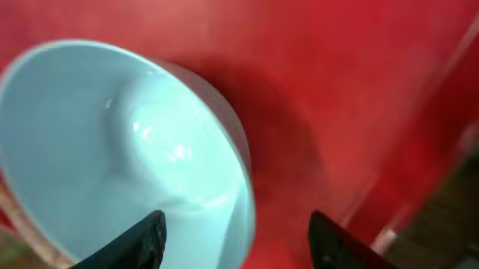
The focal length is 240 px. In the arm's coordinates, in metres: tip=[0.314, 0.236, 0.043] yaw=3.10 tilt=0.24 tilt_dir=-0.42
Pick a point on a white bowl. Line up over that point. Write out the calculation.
White bowl: at (123, 146)
Where the gripper would land: (258, 162)
Offset right in the picture ≈ -0.085 m
Offset up in the picture ≈ 0.005 m
Picture right, in the arm's axes = (cos(yaw), sin(yaw)) = (cos(3.10), sin(3.10)) = (-0.999, 0.042)
Picture up, in the arm's axes = (-sin(yaw), cos(yaw)) = (-0.042, -0.999)
Move = offset right × picture right + offset up × picture up = -0.085 × (-0.999, 0.042) + 0.005 × (-0.042, -0.999) = (0.085, -0.009) m
Goal = tip + move = (0.314, 0.236) + (0.085, -0.009) = (0.399, 0.227) m
Length of the move = √(0.085² + (-0.009)²) = 0.085 m
Lined up to begin with (within 0.02 m)? 0.085 ≥ 0.02, so no
